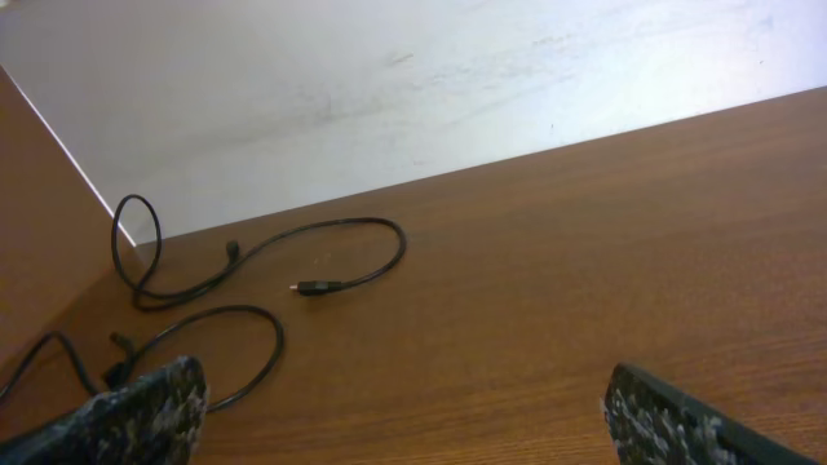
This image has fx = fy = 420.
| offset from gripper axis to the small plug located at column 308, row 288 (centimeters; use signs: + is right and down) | -10.9, 16.8 |
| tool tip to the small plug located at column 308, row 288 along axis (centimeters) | 29.0 |
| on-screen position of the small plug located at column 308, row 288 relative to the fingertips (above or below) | above |
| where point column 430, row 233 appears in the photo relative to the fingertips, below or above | above |
